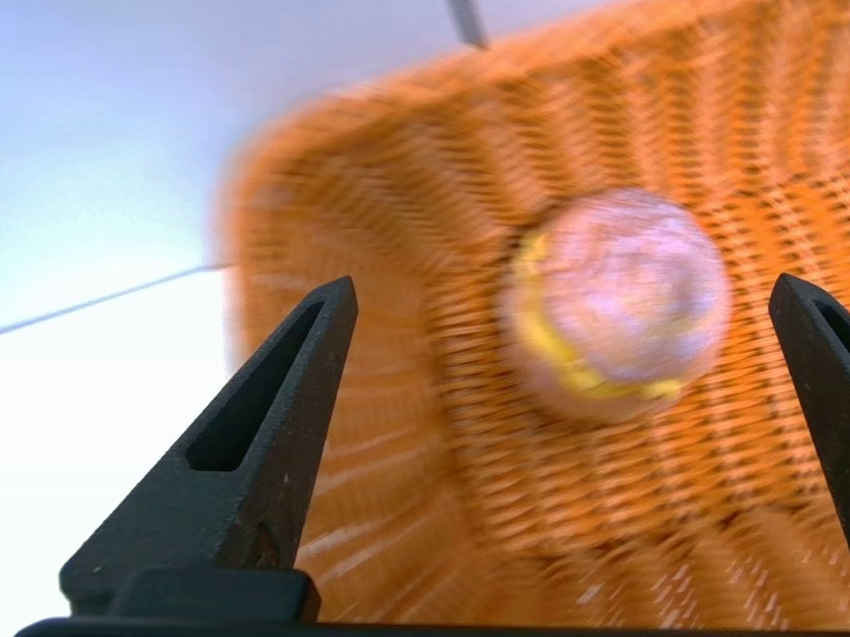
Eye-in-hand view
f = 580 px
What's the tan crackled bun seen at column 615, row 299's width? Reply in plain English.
In reality, the tan crackled bun seen at column 615, row 299 is 7.5 cm wide.
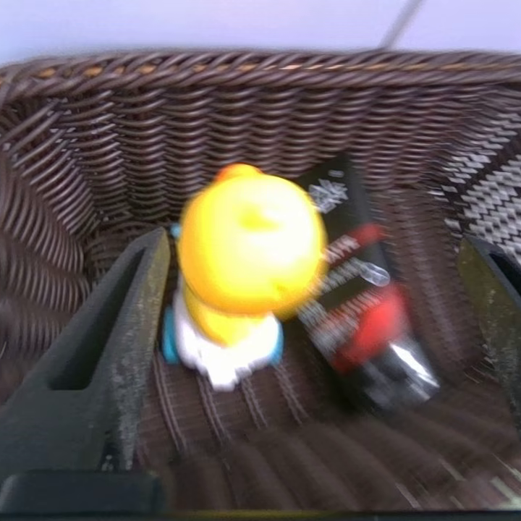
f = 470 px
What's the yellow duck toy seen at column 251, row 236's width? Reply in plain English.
In reality, the yellow duck toy seen at column 251, row 236 is 4.6 cm wide.
